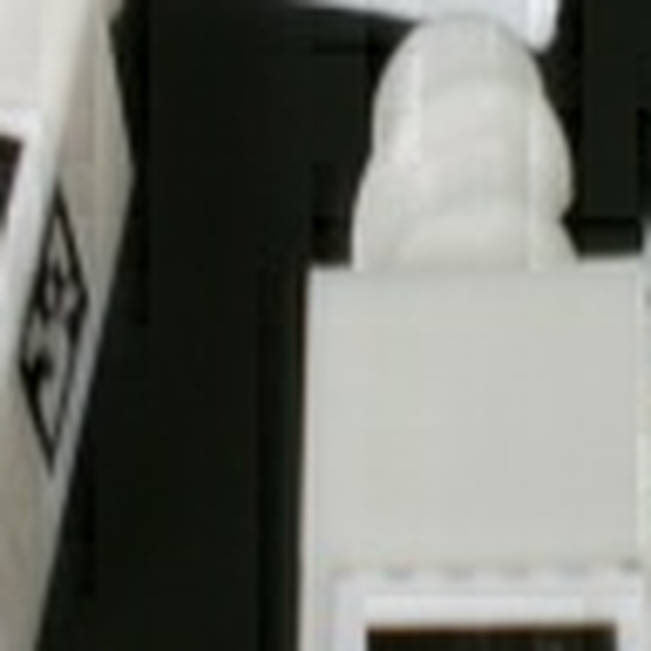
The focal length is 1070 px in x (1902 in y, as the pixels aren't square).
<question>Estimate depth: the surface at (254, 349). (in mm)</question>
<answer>195 mm.</answer>
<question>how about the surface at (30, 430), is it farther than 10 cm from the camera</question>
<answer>yes</answer>
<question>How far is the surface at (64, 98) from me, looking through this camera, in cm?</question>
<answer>Close to 17.5 cm.</answer>
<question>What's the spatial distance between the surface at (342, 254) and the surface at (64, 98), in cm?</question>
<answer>About 5.2 cm.</answer>
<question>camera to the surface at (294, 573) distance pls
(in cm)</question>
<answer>Around 18.0 cm.</answer>
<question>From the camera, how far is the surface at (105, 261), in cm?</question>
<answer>Its depth is about 19.3 cm.</answer>
